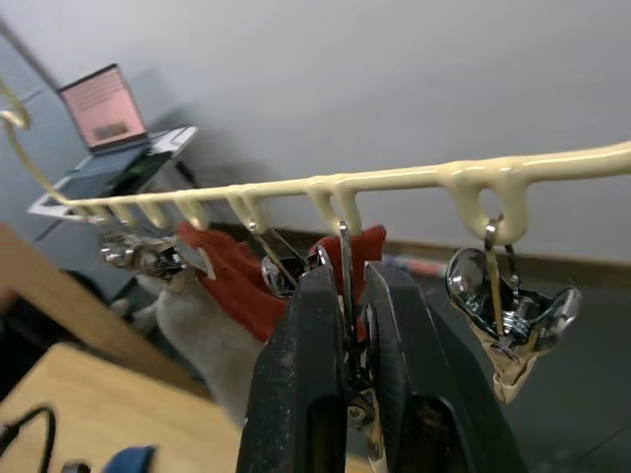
What is the distance between the camera and the point at (x=384, y=352) in inches?

Roughly 2.9 inches.

does the point at (x=138, y=385) sit closer to the lens than the point at (x=125, y=458) does
Reply YES or NO.

NO.

What's the z-distance of the point at (x=172, y=450) from the camera in inches?

About 14.1 inches from the camera.

I need the actual distance from the point at (x=172, y=450) to the point at (x=125, y=458), not the on-screen one. Answer in inches.

About 1.8 inches, straight-line.

Give me the range from the camera to the point at (x=195, y=440). Answer in inches.

About 14.0 inches.

What's the camera depth reading for the point at (x=134, y=454) in inches?

Estimated at 14.2 inches.

If I'm looking through this camera, how far away is the point at (x=261, y=359) in inches?

Roughly 2.7 inches from the viewpoint.

Judging from the image, how far is the point at (x=195, y=440) from the point at (x=384, y=352) in inches?

Somewhere around 13.9 inches.

